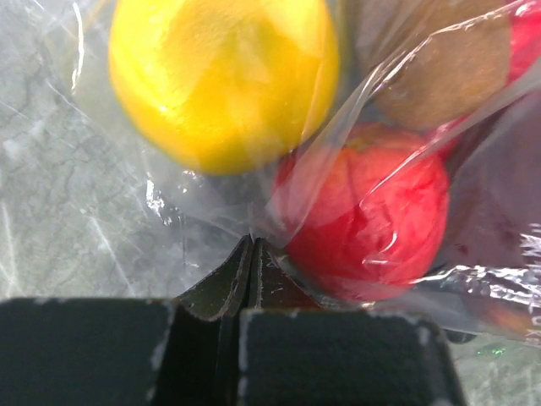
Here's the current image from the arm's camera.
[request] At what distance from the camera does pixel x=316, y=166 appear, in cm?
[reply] 12cm.
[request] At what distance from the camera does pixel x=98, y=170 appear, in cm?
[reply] 15cm.
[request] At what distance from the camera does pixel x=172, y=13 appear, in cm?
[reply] 10cm.
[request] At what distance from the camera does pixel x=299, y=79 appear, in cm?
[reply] 11cm.
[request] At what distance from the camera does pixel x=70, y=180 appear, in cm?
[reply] 15cm.
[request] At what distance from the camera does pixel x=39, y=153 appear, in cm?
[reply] 15cm.
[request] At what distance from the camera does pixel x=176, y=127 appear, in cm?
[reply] 11cm.
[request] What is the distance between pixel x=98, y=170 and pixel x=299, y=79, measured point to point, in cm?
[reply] 10cm.
